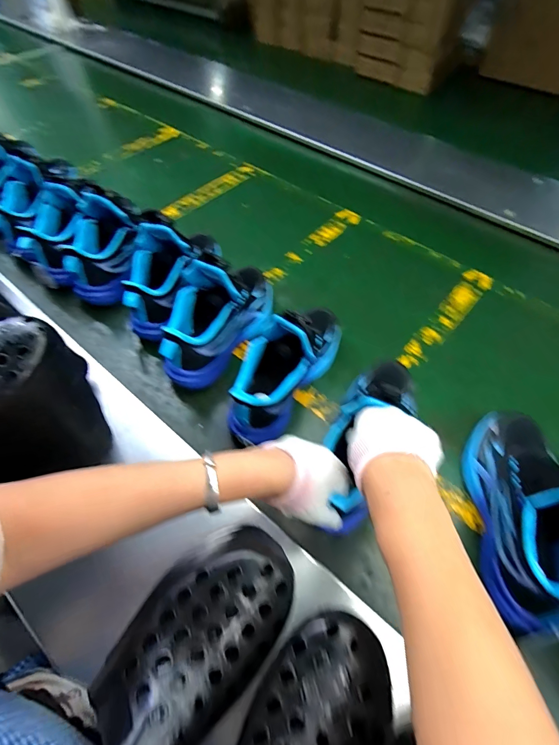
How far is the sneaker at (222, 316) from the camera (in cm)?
56.4
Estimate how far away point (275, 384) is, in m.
0.478
